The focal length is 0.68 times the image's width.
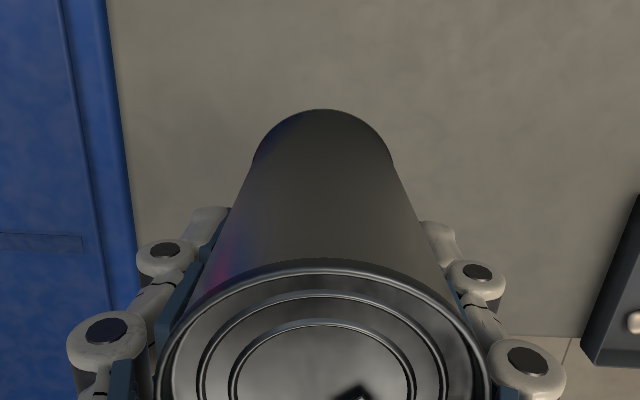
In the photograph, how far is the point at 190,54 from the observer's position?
0.425m

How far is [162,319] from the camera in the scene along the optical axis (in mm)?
96

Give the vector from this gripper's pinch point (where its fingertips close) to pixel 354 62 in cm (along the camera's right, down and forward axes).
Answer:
(3.3, -15.4, 28.9)

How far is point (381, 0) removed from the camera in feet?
1.330

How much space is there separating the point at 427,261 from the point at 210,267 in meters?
0.043

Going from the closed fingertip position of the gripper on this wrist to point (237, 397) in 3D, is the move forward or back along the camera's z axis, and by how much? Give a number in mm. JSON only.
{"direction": "back", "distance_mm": 54}

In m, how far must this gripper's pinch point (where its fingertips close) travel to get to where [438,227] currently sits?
0.040

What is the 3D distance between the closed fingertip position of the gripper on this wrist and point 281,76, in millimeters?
329

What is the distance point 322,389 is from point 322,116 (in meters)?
0.108

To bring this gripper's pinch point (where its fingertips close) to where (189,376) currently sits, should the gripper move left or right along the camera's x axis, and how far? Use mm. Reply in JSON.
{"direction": "left", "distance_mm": 24}

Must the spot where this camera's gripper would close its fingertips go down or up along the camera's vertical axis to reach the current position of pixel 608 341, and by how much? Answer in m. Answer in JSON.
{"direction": "down", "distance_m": 0.159}

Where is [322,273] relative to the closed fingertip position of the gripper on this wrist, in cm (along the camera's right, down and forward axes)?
(0.0, -1.0, -7.0)

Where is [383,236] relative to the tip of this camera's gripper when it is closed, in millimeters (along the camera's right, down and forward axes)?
(12, -14, -54)

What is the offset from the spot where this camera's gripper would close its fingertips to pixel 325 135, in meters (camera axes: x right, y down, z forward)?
(0.002, -0.042, 0.005)

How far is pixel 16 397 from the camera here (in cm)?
131.3

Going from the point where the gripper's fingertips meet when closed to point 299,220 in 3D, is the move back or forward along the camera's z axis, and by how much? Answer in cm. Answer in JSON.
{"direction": "back", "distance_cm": 5.2}

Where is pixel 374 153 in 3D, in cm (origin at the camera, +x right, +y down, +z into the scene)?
(1.8, -1.5, 14.2)

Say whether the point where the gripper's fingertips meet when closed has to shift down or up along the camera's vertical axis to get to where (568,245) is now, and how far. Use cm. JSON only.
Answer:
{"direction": "down", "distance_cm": 3.1}

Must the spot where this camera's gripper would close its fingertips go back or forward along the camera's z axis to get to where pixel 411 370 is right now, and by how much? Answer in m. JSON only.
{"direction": "back", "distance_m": 0.057}

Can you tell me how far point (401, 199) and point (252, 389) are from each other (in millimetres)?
59
